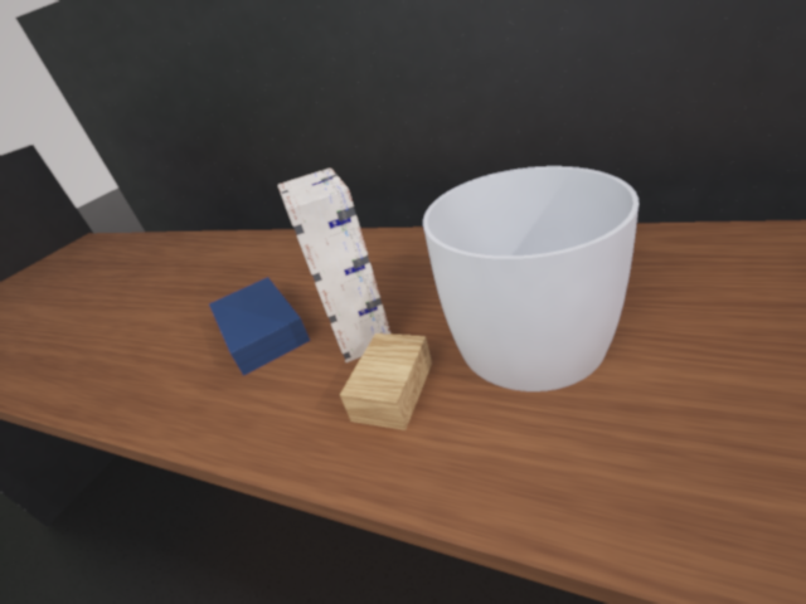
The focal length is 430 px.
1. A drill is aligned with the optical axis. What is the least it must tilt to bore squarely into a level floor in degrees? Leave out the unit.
56
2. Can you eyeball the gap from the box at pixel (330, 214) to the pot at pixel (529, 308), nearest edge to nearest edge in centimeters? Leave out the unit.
8
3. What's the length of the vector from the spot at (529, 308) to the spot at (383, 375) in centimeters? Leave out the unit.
18
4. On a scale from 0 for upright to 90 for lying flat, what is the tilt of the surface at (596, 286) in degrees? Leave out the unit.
1
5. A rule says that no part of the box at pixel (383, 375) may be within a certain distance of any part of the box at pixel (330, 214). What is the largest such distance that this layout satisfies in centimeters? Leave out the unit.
2
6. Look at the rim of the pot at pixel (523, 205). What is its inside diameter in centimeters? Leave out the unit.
20
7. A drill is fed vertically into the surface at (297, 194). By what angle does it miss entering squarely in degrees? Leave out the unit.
0
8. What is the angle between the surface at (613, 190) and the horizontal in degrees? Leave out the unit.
90
